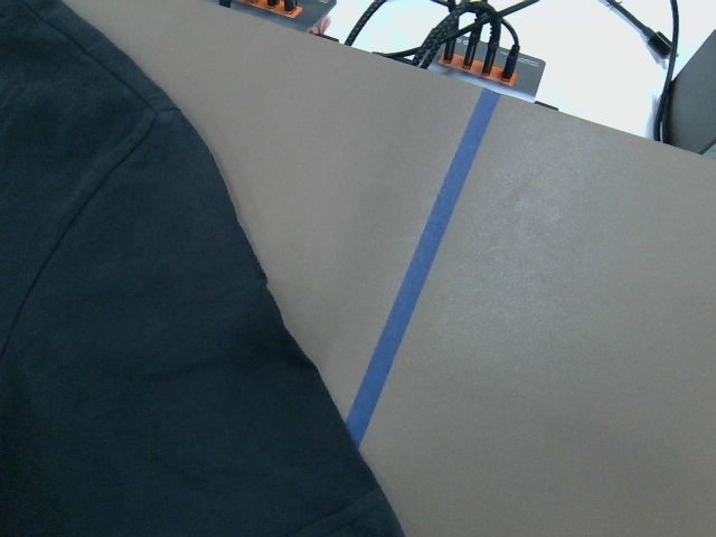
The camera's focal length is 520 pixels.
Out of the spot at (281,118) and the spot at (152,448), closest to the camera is the spot at (152,448).
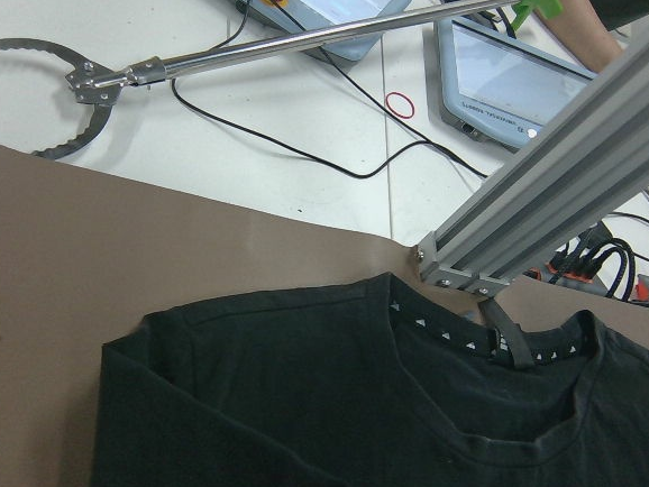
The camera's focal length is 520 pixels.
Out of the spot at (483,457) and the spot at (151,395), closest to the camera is the spot at (151,395).
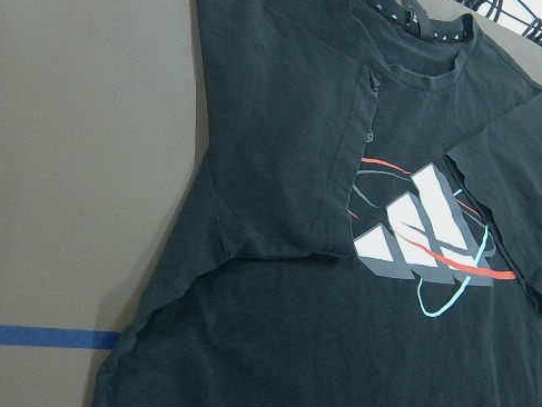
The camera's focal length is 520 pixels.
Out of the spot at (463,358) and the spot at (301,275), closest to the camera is the spot at (301,275).
